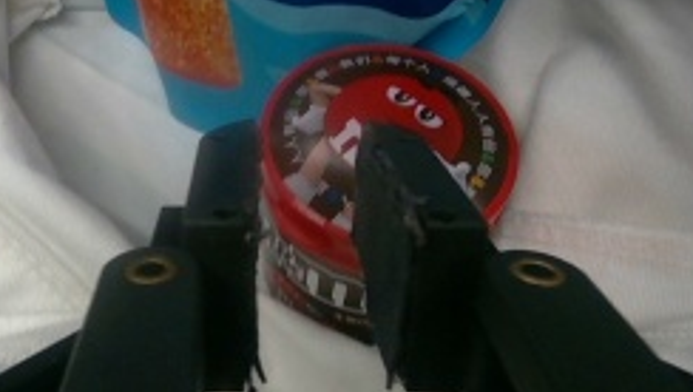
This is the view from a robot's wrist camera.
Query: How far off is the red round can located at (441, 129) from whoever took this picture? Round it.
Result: 16 cm
